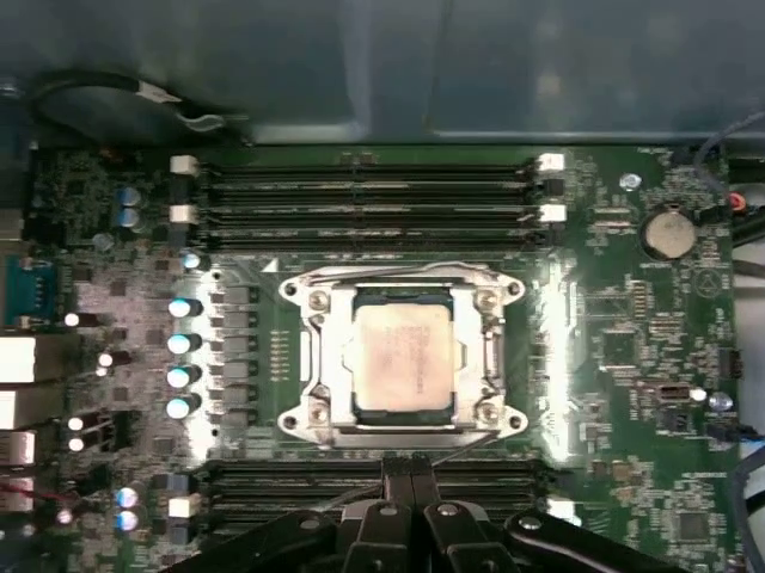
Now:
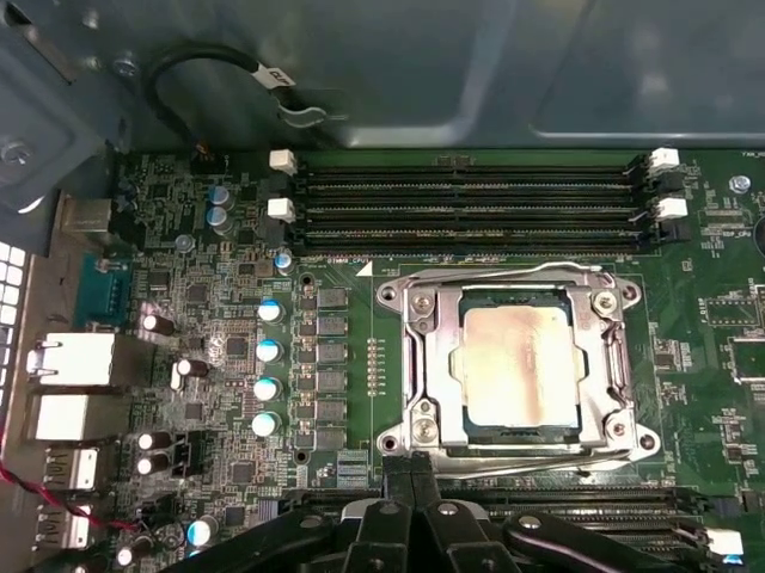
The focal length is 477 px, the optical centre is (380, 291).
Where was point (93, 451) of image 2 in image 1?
[30, 433]
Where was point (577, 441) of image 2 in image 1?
[452, 422]
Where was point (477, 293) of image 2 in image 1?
[371, 289]
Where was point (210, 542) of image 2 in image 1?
[141, 504]
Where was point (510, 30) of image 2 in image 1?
[373, 60]
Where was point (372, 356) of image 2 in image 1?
[275, 346]
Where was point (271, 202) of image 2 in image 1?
[173, 209]
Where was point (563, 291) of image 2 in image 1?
[450, 289]
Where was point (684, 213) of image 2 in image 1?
[562, 218]
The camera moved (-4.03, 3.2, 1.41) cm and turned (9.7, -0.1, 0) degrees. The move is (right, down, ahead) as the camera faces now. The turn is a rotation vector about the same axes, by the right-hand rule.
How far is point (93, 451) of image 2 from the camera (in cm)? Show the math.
In image 1: (30, 433)
Lens distortion: small
With the camera's turn undone = (30, 433) rotated by (-9.7, 0.1, 0) degrees = (7, 526)
Shift in x = 7 − 93 = -86 px
Pixels from centre = 7 − 380 = -373 px
Depth = (focal length × move right − pixels from centre × move ahead) / shift = (477 × (-4.03) − (-373) × 1.41) / (-86) = (-1922.31 − (-525.93)) / (-86) = -1396.38 / (-86) = 16.2 cm
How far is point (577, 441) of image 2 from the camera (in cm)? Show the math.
In image 1: (452, 422)
Lens distortion: small
With the camera's turn undone = (452, 422) rotated by (-9.7, 0.1, 0) degrees = (458, 514)
Shift in x = 458 − 577 = -119 px
Pixels from centre = 458 − 380 = 78 px
Depth = (focal length × move right − pixels from centre × move ahead) / shift = (477 × (-4.03) − 78 × 1.41) / (-119) = (-1922.31 − 109.98) / (-119) = -2032.29 / (-119) = 17.1 cm
